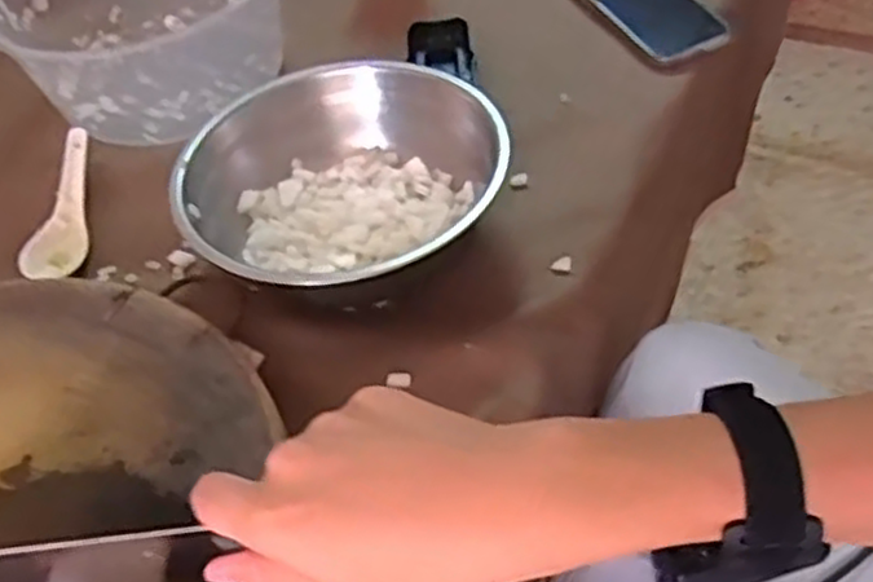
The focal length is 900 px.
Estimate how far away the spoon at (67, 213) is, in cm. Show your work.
Edge pixels: (85, 131), (26, 279)
Actual size across the line of sight ≈ 11.2 cm
Size in pixels = √((85 - 26)² + (279 - 131)²) = 159 px
Depth = focal length · actual size / size in pixels = 900 · 11.2 / 159 = 63.4 cm
